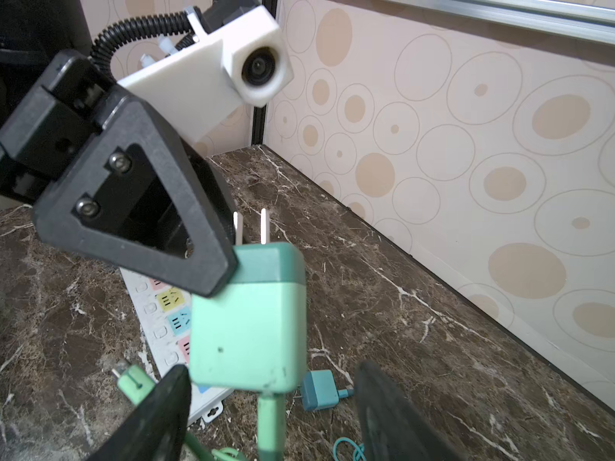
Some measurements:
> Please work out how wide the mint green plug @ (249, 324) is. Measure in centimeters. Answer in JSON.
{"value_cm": 4.0}
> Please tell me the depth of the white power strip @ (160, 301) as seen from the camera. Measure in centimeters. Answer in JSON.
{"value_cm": 40.0}
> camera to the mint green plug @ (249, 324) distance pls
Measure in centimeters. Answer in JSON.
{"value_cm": 8.8}
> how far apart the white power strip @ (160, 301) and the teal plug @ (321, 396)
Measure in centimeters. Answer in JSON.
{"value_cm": 26.7}
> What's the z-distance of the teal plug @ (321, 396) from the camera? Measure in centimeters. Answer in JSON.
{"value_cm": 34.5}
